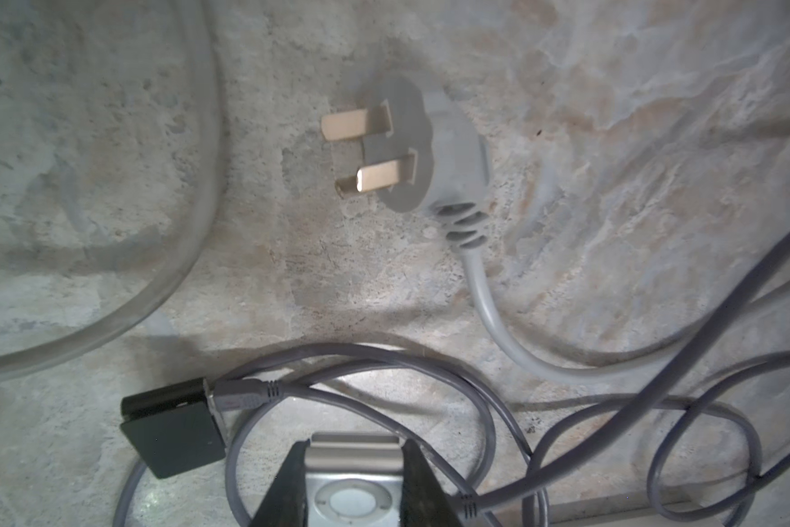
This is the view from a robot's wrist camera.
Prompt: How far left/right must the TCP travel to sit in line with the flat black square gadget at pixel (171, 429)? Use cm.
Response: left by 6.7

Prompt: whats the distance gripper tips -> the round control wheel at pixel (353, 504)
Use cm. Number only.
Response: 1.8

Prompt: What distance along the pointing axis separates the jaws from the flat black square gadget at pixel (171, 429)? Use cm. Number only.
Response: 1.3

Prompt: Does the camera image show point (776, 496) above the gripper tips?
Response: no

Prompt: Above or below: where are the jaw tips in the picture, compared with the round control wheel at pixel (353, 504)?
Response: above

